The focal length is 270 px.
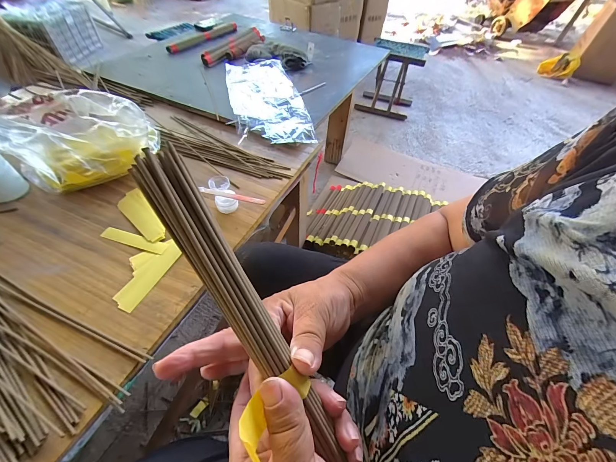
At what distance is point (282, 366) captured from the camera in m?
0.161

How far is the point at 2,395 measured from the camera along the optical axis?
27.5 centimetres

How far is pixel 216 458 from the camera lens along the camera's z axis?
0.926 ft

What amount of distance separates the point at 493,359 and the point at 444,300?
0.053m

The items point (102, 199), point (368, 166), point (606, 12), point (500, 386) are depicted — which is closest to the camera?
point (500, 386)

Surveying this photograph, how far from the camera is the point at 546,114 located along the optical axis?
1.570 m

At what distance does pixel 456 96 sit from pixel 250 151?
5.484 ft

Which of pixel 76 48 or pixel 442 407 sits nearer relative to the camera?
pixel 442 407

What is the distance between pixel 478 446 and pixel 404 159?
1260 mm

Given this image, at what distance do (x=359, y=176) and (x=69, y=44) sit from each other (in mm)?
2180

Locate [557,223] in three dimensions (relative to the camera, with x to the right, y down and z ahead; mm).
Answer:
(124, -4, 135)

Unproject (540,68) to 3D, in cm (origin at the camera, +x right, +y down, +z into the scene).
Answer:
(162.4, -113.9, 189.1)

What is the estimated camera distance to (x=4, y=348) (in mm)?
304

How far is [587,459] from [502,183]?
0.677 ft

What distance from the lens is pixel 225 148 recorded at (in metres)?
0.572

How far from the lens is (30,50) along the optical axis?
1549 mm

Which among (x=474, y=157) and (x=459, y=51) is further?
(x=459, y=51)

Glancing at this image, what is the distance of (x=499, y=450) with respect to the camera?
4.54 inches

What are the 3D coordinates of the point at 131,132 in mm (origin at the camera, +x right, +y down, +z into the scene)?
(-309, -172, 474)

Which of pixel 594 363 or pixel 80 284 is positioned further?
pixel 80 284

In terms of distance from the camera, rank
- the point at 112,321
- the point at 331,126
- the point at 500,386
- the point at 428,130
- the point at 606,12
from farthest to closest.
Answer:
the point at 606,12 > the point at 428,130 > the point at 331,126 > the point at 112,321 > the point at 500,386

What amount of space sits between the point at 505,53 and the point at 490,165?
1559 mm

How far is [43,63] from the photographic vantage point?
62.12 inches
